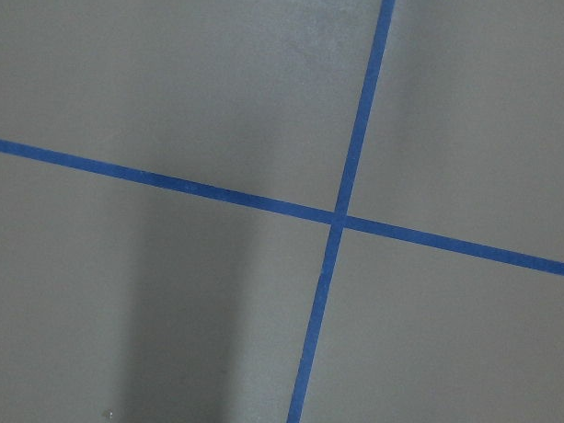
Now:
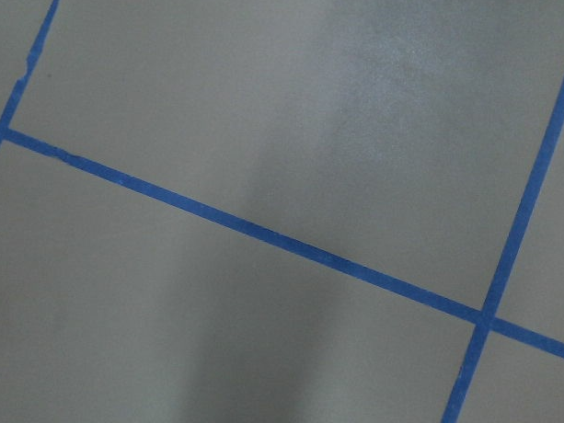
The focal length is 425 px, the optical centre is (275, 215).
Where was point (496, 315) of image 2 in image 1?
[347, 214]
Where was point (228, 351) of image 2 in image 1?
[119, 284]
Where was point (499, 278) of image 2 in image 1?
[346, 181]
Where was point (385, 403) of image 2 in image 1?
[263, 304]
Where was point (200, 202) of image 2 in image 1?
[69, 154]
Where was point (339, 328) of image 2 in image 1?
[214, 247]
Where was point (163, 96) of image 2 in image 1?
[16, 57]
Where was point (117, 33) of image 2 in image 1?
out of view
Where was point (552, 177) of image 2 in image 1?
[382, 84]
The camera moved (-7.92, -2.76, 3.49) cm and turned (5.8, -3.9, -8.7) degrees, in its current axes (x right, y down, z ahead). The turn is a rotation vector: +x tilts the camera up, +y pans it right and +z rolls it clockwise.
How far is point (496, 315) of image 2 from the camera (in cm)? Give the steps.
In image 1: (347, 214)
Lens distortion: small
Corrected for the turn = (347, 214) rotated by (-5.8, 3.9, 8.7) degrees = (374, 271)
Shift in x = 374 - 496 = -122 px
Pixels from centre = 374 - 275 = 99 px
Depth = (focal length * move right - pixels from centre * move ahead) / shift = (425 * (-7.92) - 99 * 3.49) / (-122) = (-3366 - 345.51) / (-122) = -3711.51 / (-122) = 30.4 cm
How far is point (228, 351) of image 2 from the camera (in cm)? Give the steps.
In image 1: (119, 284)
Lens distortion: small
Corrected for the turn = (119, 284) rotated by (-5.8, 3.9, 8.7) degrees = (137, 304)
Shift in x = 137 - 228 = -91 px
Pixels from centre = 137 - 275 = -138 px
Depth = (focal length * move right - pixels from centre * move ahead) / shift = (425 * (-7.92) - (-138) * 3.49) / (-91) = (-3366 - (-481.62)) / (-91) = -2884.38 / (-91) = 31.7 cm
